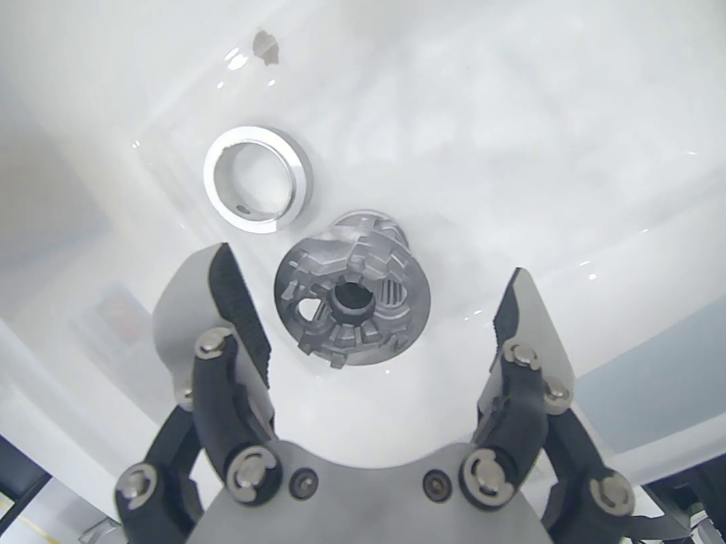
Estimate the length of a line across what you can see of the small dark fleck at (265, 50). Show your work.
Real size ~ 1.3 cm
Edge pixels: (265, 31), (265, 65)
Apparent size = 65 - 31 = 34 px
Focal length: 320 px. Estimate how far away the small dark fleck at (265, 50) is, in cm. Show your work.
Depth = focal length * real size / apparent size = 320 * 1.3 / 34 = 12.2 cm
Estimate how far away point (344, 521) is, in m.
0.055
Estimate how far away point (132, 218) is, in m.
0.165
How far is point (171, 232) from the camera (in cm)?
16.6
